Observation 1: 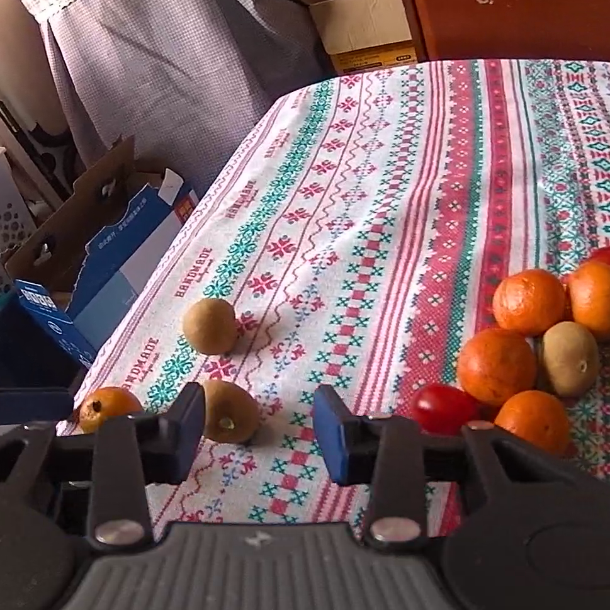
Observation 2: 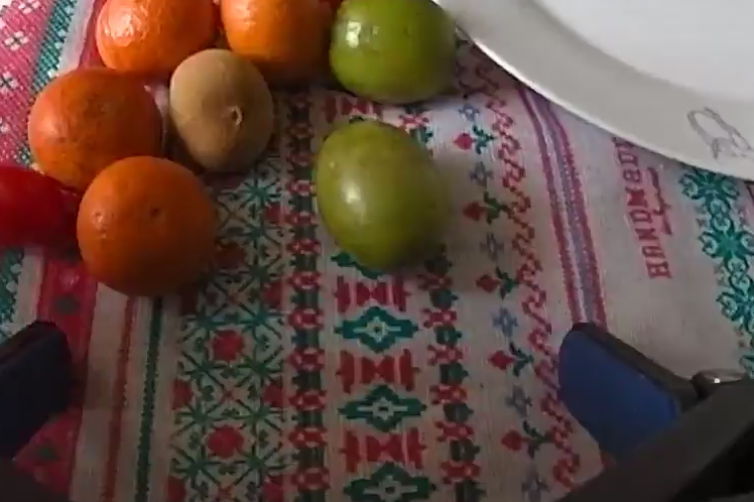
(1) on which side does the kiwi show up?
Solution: left
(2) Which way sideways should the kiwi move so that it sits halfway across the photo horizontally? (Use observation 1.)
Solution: left
